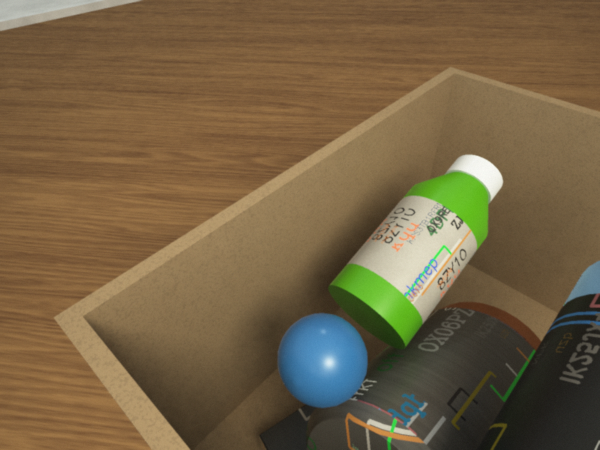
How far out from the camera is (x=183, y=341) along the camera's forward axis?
21.6cm

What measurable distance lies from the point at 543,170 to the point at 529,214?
4.0 cm

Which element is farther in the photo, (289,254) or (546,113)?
(546,113)

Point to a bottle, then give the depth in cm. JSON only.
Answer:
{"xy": [418, 251], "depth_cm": 20.6}

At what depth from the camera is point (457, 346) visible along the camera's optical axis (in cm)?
21.2

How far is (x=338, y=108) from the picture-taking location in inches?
24.37

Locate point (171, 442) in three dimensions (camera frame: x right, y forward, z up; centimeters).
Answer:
(-3.9, 12.7, -6.5)

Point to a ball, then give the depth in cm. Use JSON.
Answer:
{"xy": [322, 360], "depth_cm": 16.8}

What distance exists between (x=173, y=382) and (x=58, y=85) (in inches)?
25.79

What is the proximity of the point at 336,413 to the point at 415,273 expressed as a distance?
7.4 centimetres

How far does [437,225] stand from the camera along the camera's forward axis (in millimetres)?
211

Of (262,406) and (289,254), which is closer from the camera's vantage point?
(289,254)

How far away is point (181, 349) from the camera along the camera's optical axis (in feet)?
0.714

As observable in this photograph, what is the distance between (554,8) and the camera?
0.920 metres

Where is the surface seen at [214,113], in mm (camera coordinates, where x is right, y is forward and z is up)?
(-124, 615, 163)

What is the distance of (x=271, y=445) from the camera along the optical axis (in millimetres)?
259

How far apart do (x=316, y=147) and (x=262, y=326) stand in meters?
0.324

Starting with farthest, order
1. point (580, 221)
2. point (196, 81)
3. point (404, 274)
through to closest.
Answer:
point (196, 81), point (580, 221), point (404, 274)

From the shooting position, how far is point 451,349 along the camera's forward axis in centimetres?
21.0
